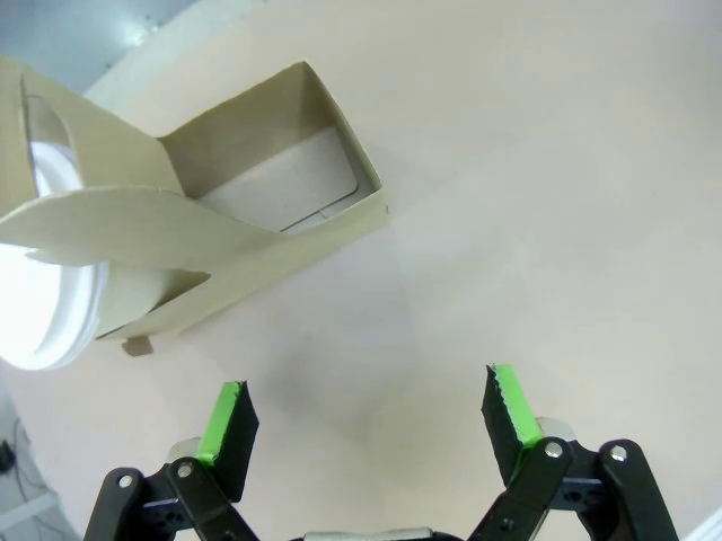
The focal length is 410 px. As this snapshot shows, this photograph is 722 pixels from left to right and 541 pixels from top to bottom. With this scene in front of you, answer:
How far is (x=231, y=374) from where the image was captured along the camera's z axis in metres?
0.282

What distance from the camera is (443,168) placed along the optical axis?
0.896 ft

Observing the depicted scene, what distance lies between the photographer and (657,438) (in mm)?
241

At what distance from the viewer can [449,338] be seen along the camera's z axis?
0.872ft

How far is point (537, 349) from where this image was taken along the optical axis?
0.258 meters

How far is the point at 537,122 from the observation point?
26.6cm

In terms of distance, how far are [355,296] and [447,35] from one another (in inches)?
8.49

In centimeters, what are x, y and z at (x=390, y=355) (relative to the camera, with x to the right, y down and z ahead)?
(2.0, 5.3, 27.0)

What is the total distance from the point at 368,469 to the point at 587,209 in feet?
0.793

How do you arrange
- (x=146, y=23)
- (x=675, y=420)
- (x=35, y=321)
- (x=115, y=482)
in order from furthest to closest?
1. (x=146, y=23)
2. (x=675, y=420)
3. (x=35, y=321)
4. (x=115, y=482)

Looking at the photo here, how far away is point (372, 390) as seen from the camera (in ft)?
0.885

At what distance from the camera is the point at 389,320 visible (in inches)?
10.69

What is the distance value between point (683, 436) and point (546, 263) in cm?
19.3

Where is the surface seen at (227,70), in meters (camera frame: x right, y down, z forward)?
(-0.111, -0.172, 0.299)

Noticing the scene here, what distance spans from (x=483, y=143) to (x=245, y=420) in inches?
9.37

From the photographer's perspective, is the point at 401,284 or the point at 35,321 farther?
the point at 401,284

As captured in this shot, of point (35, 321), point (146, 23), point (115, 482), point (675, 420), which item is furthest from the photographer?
point (146, 23)

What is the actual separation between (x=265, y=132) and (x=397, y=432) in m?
0.217

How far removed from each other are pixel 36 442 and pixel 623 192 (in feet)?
1.923

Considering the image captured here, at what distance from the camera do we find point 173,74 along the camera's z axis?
305 millimetres

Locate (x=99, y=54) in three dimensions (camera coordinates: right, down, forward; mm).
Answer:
(-1129, -961, 1326)

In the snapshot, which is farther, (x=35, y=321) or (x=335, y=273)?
(x=335, y=273)

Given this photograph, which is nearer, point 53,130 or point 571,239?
point 53,130
